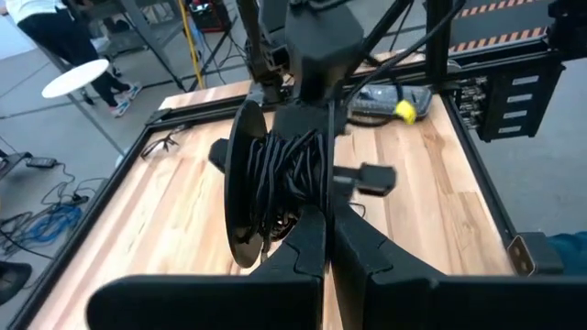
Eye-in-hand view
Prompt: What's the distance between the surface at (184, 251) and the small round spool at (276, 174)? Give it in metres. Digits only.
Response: 0.445

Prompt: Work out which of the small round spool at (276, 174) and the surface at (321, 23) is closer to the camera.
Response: small round spool at (276, 174)

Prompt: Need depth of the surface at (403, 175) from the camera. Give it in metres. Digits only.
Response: 0.496

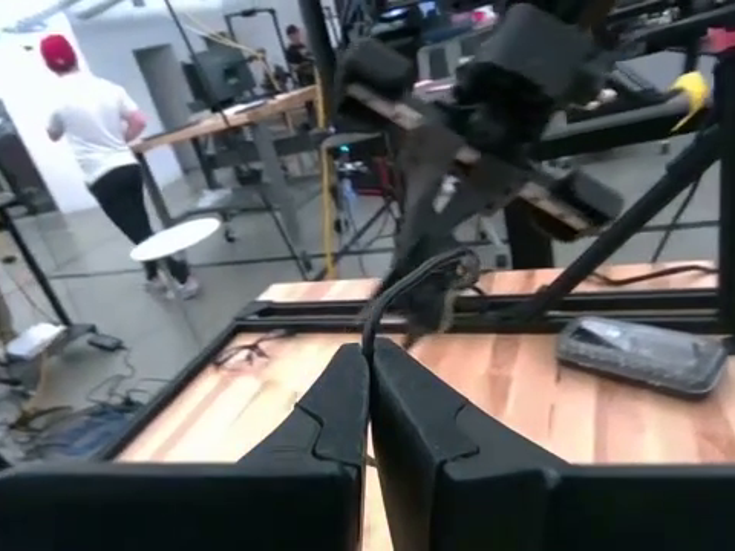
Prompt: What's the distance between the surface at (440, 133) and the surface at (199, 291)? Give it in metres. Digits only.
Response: 3.198

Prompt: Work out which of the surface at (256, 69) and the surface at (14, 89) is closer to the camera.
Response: surface at (256, 69)

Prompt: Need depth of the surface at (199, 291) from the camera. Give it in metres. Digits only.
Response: 3.257

